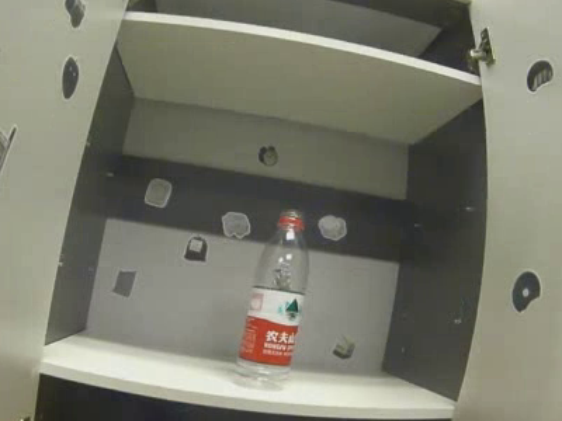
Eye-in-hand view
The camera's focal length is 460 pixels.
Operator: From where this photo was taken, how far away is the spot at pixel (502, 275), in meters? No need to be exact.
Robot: 0.45m
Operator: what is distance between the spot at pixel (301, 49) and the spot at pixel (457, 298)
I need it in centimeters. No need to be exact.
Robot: 40cm
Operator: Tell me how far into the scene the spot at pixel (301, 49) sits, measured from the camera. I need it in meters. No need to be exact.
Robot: 0.52m
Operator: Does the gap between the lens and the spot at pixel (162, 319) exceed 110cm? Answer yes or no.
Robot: No
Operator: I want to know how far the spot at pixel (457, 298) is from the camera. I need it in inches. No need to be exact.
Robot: 21in
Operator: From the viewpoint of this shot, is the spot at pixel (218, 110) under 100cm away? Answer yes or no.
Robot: Yes
